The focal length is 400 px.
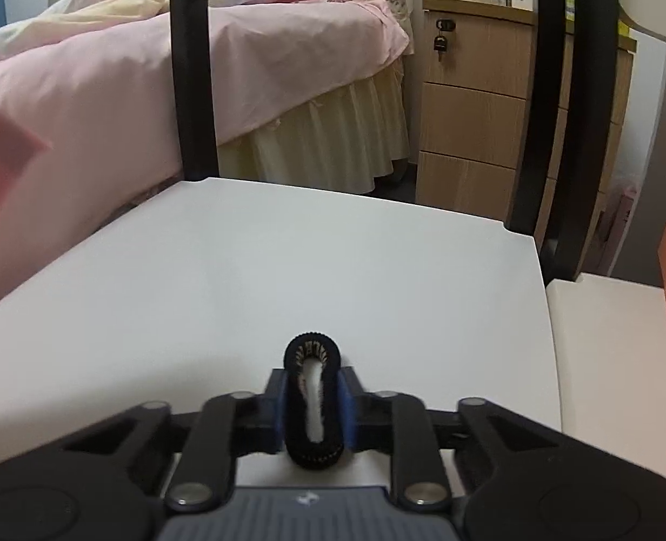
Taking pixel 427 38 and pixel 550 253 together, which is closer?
pixel 550 253

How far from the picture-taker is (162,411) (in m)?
0.08

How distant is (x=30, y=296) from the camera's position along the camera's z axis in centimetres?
23.2

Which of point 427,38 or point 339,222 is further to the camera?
point 427,38

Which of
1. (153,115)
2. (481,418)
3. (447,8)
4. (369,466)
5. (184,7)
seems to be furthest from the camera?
(447,8)

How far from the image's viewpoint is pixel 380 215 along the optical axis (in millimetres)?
315

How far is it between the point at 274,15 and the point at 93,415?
22.80 inches

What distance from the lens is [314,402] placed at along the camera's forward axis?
0.14 meters

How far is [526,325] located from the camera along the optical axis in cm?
21.2

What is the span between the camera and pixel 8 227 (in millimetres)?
238

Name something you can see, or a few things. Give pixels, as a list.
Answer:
- black band (312, 406)

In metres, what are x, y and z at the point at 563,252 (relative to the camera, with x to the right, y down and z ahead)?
(0.163, -0.014, 0.250)

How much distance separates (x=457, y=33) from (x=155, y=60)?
1.751ft

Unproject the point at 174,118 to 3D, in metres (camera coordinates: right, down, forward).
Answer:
(-0.163, -0.161, 0.376)

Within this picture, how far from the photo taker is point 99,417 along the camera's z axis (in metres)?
0.16

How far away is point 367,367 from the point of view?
0.19 m

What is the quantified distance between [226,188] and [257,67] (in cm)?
21.6

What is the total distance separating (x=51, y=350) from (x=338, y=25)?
697mm
